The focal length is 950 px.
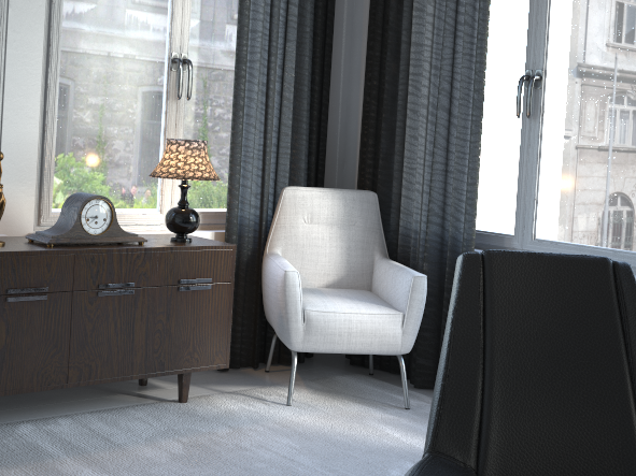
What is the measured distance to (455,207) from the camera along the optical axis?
4079 mm

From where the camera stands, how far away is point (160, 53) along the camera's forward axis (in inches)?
156

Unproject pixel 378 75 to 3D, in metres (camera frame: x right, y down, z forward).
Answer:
(0.28, -0.74, 4.36)

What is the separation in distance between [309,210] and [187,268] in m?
0.82

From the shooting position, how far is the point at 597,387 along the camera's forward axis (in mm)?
2059

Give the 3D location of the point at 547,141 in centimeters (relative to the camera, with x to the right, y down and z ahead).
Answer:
(92, -39, 394)

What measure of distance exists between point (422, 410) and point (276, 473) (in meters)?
1.00

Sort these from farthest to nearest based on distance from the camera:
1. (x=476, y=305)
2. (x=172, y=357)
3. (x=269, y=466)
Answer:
(x=172, y=357) → (x=269, y=466) → (x=476, y=305)

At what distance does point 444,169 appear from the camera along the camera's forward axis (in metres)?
4.09

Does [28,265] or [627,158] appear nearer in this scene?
[28,265]

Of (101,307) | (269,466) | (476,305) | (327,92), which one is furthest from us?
(327,92)

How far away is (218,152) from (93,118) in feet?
2.14

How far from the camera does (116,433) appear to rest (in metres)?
3.25

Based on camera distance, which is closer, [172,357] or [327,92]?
[172,357]

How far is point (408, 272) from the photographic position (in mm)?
3883

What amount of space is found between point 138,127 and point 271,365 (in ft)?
4.13

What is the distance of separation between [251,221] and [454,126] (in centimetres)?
97

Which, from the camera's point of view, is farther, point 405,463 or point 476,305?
point 405,463

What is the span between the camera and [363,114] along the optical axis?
4.49m

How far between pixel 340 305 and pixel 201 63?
1.22 metres

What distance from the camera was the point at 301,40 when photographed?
4255 mm

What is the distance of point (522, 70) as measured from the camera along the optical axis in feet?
13.2

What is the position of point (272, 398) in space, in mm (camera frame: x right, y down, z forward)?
(-182, 631, 3840)
